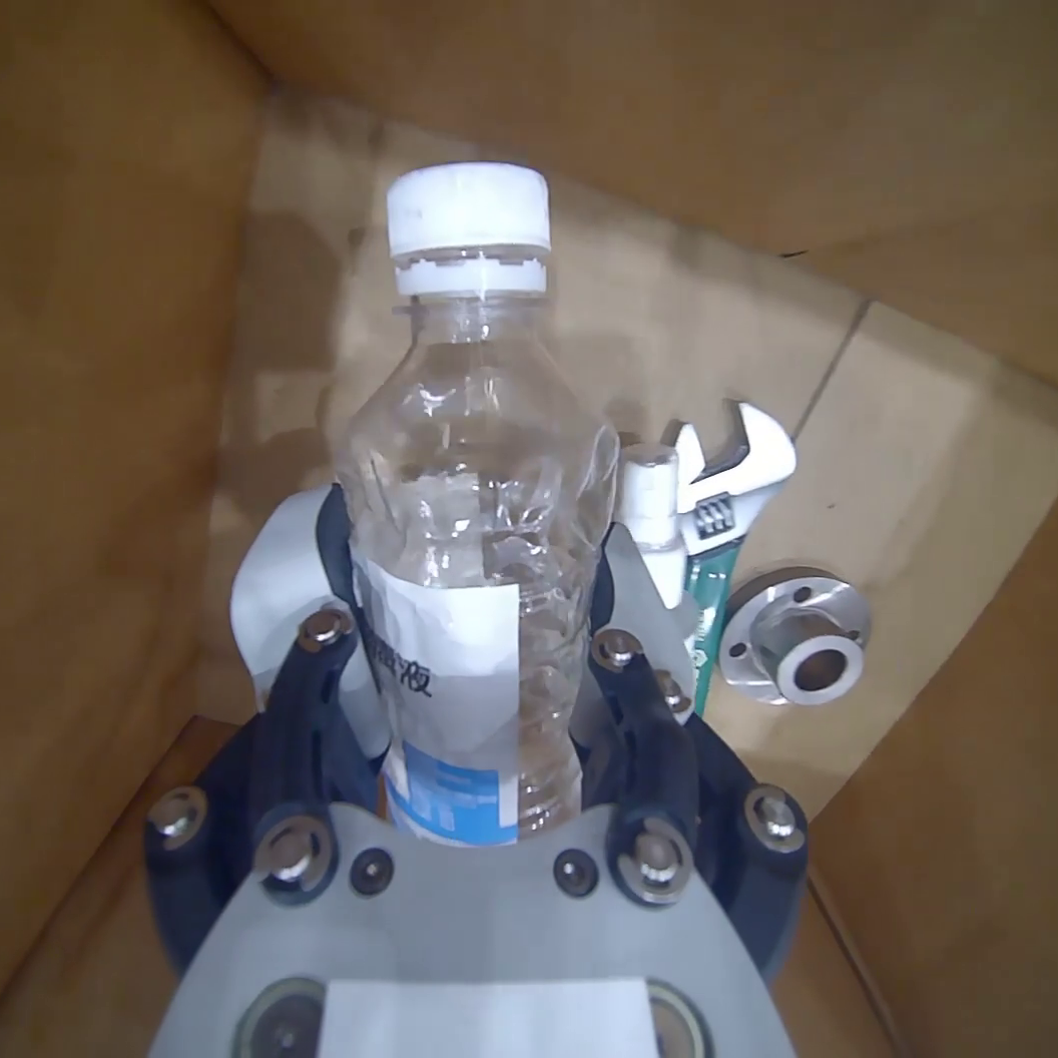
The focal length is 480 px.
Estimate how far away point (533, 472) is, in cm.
9.0
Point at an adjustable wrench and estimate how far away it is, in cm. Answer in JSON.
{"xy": [725, 471], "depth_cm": 15.8}
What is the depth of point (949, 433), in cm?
15.6
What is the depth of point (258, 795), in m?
0.068
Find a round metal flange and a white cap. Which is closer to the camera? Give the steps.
Round metal flange: pixel (799, 637), depth ≈ 16.5 cm
White cap: pixel (469, 215), depth ≈ 8.6 cm
Depths: 8.6 < 16.5
Closer to the camera: white cap
